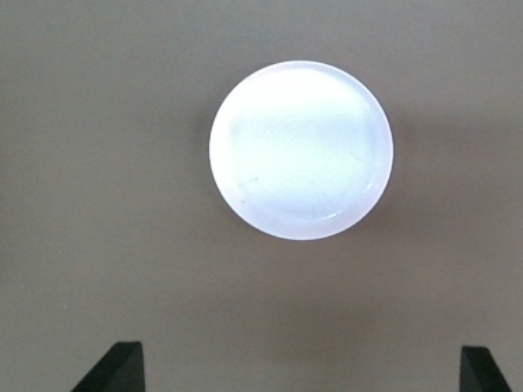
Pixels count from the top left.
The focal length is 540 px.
What left-right and up-down translation of the end effector aligns it with the pink plate seen at (300, 151), leaving depth alone? Report lengths in metres. A rough figure will do.
Answer:
Left 0.03m, up 0.03m
Forward distance along the approach axis, fingertips to the pink plate seen at (300, 151)? Report lengths in metres. A rough figure will do.
Answer:
~0.40m
